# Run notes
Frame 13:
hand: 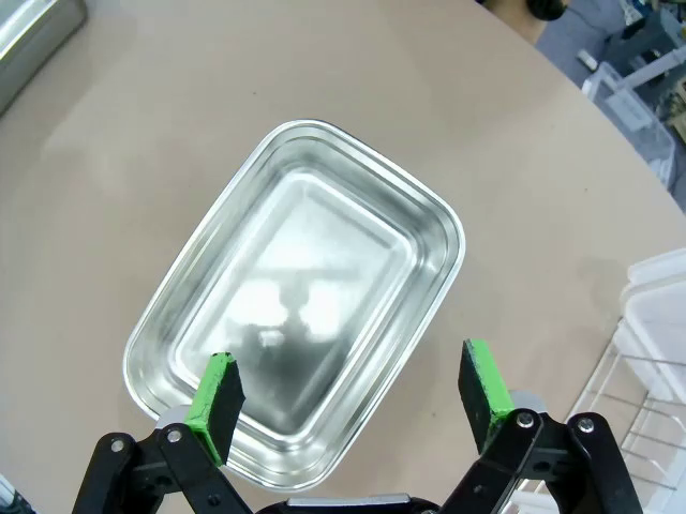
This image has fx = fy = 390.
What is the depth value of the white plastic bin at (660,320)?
Around 0.229 m.

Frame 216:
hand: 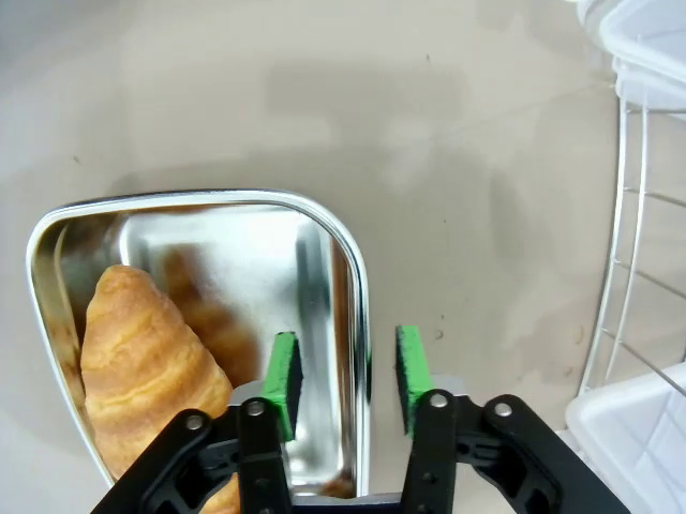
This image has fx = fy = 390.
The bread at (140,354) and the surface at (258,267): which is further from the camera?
The surface at (258,267).

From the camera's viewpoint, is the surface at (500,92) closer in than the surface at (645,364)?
Yes.

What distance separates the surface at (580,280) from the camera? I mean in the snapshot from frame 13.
Around 0.280 m.

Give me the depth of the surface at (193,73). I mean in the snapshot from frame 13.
Around 0.251 m.

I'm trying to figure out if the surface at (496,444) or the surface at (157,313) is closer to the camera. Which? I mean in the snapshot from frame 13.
The surface at (496,444).

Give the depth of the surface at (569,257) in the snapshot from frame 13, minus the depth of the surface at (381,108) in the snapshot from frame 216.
0.134 m.

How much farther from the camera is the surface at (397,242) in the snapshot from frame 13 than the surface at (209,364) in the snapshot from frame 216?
0.103 m.

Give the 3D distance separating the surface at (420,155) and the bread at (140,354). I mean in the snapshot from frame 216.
Around 0.134 m.

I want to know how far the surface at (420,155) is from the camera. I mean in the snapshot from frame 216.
Around 0.152 m.

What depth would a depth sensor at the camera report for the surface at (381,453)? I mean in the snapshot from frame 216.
Around 0.201 m.

